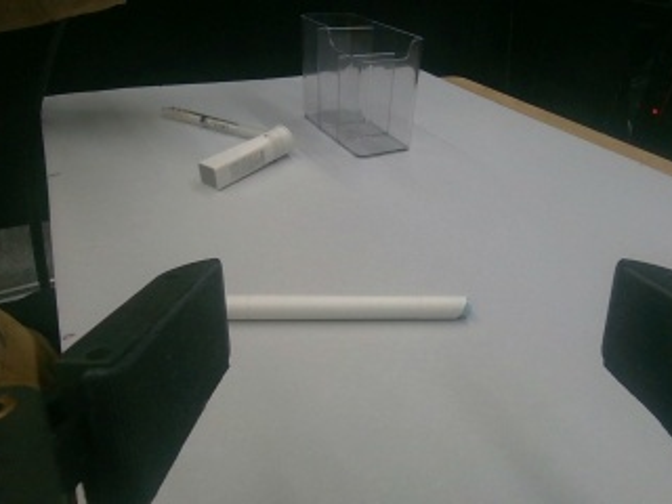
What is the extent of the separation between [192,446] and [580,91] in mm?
1781

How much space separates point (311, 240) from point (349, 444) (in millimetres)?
150

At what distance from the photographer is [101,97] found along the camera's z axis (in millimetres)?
523

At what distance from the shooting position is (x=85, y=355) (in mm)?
63

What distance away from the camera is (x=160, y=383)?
0.229 feet

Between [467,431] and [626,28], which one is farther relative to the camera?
[626,28]

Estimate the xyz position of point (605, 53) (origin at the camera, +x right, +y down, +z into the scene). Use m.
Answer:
(0.917, -0.675, 1.480)

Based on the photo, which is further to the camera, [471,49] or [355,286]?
[471,49]

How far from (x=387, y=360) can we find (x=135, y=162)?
0.937 feet

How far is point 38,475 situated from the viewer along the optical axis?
0.154 feet

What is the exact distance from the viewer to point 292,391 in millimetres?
208

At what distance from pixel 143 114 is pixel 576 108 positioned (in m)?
1.580

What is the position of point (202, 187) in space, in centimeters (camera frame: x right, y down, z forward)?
(-10.2, -5.0, 36.1)

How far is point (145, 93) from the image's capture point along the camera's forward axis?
21.28 inches

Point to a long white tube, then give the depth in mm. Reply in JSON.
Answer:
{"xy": [347, 307], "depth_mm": 243}

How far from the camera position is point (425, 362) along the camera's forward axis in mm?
223

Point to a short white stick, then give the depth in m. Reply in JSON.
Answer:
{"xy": [246, 156], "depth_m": 0.374}

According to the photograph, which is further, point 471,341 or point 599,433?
point 471,341

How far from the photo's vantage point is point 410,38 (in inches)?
15.44

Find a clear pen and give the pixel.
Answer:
(208, 120)
